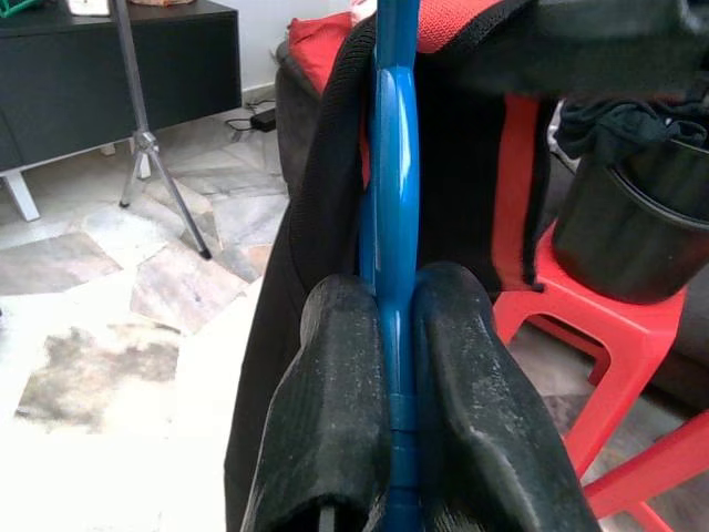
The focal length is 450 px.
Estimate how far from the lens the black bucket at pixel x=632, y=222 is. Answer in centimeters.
Relative to the camera, the black bucket at pixel x=632, y=222 sits at a depth of 72.3 centimeters.

